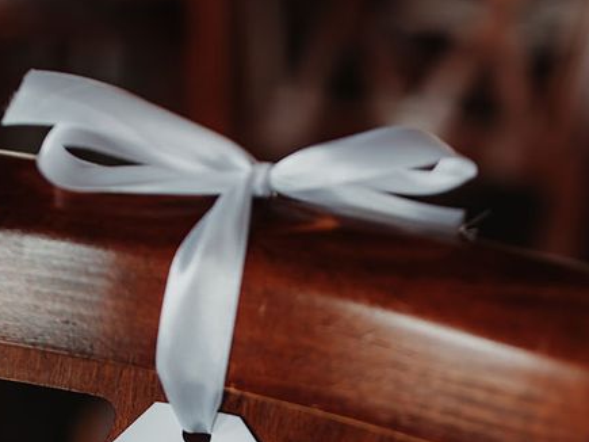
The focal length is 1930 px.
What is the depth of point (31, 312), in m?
0.548
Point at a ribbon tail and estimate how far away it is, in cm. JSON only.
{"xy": [205, 308], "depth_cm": 52.4}
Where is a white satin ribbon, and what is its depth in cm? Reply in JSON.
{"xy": [234, 187], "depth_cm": 54.3}
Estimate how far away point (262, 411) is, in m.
0.533
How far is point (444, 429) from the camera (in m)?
0.509
